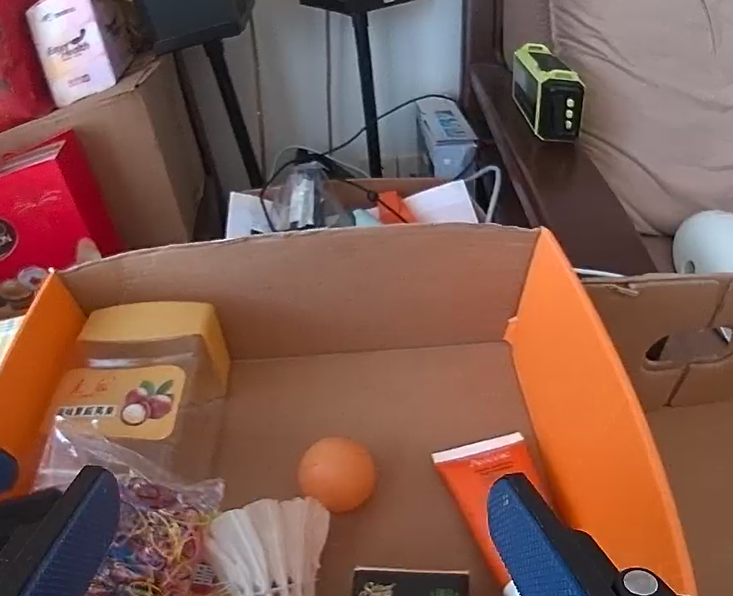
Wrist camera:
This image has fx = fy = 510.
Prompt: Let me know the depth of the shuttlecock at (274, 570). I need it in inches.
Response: 7.4 inches

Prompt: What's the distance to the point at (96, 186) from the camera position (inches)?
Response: 24.4 inches

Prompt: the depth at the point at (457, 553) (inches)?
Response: 9.2 inches

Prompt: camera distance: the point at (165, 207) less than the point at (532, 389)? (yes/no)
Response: No

